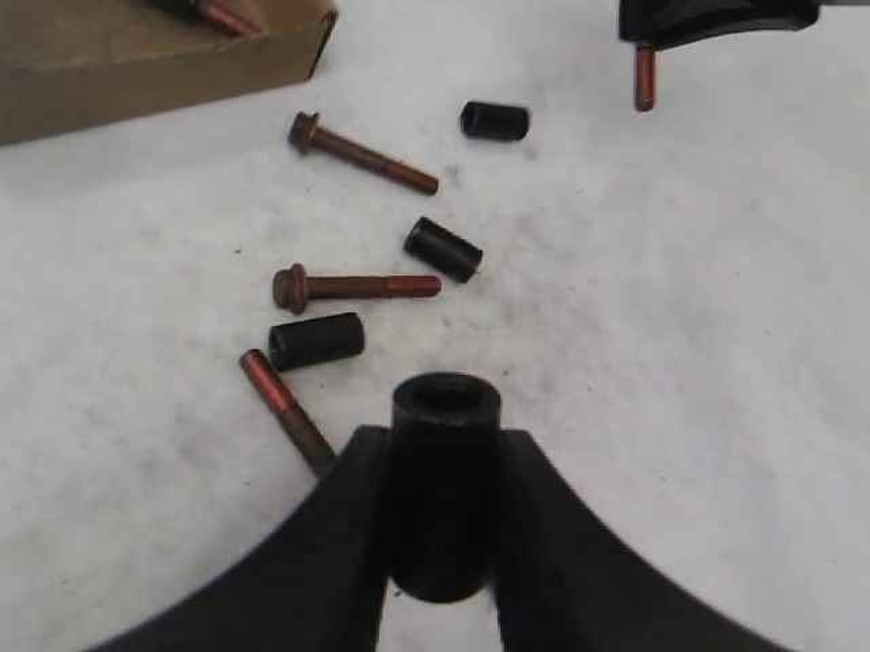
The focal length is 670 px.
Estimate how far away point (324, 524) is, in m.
0.083
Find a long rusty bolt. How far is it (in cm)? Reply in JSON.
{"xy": [306, 135], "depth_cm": 30.3}
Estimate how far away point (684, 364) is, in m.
0.344
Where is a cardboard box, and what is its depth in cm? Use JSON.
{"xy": [91, 75], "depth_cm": 25.1}
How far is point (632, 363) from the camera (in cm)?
33.1
